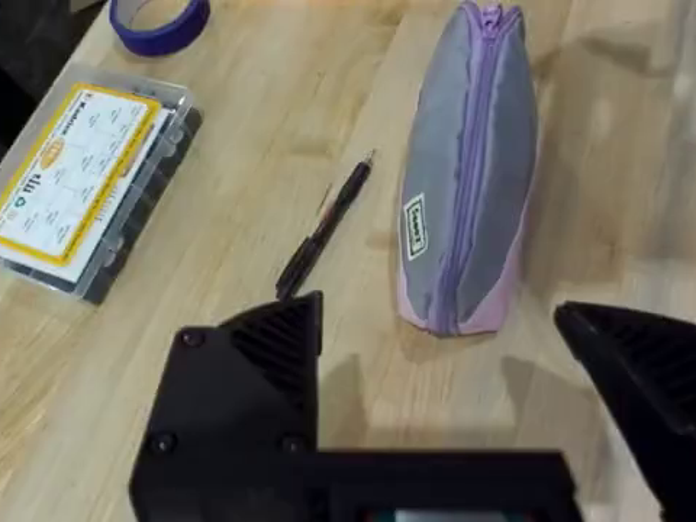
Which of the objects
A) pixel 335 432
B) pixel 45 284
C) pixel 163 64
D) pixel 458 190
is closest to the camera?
pixel 458 190

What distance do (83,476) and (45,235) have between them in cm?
18.2

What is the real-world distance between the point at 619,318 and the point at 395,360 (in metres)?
0.20

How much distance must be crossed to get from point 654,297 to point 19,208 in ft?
1.56

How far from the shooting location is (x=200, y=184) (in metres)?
0.44

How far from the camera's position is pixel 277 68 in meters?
0.48

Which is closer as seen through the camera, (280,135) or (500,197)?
(500,197)

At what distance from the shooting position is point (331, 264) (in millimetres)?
398

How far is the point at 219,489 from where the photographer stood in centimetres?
9.2

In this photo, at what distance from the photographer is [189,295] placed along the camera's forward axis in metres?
0.41

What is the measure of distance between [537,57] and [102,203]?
1.213ft

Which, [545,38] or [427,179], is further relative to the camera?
[545,38]

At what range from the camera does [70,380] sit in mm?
391

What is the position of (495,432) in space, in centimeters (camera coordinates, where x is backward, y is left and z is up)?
(-33.9, -9.3, -10.9)

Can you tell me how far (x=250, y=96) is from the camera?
47.0cm

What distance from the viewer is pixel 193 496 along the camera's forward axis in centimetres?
9.3

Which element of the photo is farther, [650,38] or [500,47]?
[650,38]

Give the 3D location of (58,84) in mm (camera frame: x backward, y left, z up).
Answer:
(-474, 266, 162)

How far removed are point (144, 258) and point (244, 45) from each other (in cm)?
22.4

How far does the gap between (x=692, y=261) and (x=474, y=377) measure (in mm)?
165

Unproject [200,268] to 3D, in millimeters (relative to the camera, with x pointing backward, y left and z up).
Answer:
(-412, 116, -6)

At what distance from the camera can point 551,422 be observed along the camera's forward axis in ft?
1.11

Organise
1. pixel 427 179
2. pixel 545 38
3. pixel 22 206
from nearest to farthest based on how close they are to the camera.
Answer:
pixel 427 179, pixel 22 206, pixel 545 38
